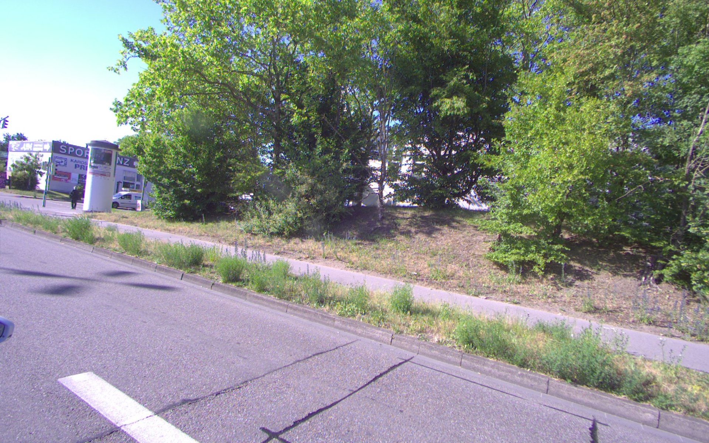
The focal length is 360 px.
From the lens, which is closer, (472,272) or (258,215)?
(472,272)

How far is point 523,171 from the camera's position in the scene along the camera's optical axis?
431 inches

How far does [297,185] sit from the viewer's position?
47.6 feet

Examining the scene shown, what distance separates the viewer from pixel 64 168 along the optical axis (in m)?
46.5

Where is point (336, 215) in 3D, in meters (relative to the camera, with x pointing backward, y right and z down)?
(-14.64, -0.78, -0.63)

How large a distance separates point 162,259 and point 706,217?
12.6 meters

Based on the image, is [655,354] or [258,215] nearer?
[655,354]

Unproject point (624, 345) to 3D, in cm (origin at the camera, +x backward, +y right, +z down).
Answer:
(-556, 409, 168)

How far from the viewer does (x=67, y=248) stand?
10.3 m

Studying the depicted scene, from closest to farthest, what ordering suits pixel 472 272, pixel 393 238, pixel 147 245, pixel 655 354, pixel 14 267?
pixel 655 354 → pixel 14 267 → pixel 472 272 → pixel 147 245 → pixel 393 238

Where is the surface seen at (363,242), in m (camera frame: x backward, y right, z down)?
(-12.86, 0.27, 0.37)

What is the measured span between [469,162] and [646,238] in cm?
604

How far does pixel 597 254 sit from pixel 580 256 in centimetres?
49

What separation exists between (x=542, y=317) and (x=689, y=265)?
3263 millimetres

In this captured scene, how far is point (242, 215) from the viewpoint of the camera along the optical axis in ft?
56.8

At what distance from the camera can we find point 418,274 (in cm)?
1007

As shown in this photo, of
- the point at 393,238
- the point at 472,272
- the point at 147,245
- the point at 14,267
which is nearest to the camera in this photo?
the point at 14,267

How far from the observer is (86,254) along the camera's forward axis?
970 cm

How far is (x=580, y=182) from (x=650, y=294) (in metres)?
2.93

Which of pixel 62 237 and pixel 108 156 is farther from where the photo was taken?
pixel 108 156

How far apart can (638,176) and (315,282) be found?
7657mm

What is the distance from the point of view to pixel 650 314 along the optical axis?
7.60m

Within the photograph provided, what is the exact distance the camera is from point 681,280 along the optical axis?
862cm
